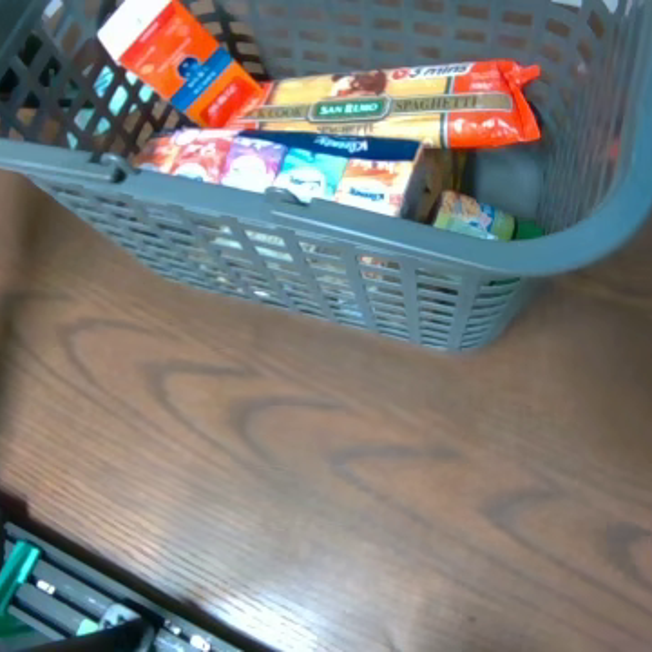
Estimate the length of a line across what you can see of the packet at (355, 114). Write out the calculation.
Physical size ≈ 26.3 cm
Edge pixels: (229, 125), (525, 100)
Size in pixels = sqrt((525 - 229)^2 + (125 - 100)^2) = 297 px
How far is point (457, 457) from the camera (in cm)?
50.3
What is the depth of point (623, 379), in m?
0.507
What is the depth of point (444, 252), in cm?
27.0
